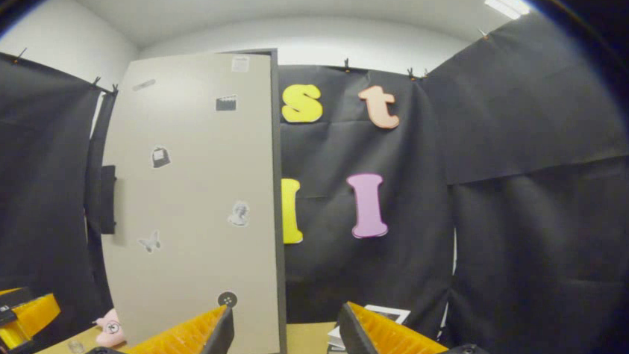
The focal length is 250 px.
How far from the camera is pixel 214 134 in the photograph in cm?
41.4

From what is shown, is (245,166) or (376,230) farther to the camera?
(376,230)

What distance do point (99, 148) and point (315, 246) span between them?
3.422 feet

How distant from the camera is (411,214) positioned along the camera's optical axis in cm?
89.1

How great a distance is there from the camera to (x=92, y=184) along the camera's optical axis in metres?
0.677

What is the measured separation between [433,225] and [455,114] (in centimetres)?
53.1

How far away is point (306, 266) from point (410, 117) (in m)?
0.838

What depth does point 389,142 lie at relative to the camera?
0.961 m

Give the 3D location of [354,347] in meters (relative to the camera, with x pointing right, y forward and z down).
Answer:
(0.026, 0.097, 0.102)

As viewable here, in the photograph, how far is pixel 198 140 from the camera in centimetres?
40.0

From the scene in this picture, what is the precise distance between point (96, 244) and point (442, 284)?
4.826 feet

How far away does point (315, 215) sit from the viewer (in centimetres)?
89.9

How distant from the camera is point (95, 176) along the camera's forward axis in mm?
686

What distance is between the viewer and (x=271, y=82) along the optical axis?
0.484 meters

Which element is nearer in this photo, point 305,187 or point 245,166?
point 245,166

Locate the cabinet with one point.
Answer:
[198, 216]

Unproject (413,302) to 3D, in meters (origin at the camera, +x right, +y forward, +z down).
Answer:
(0.441, 0.811, 0.565)

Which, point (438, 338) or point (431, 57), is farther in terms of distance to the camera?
point (431, 57)

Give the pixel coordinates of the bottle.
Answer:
(77,346)
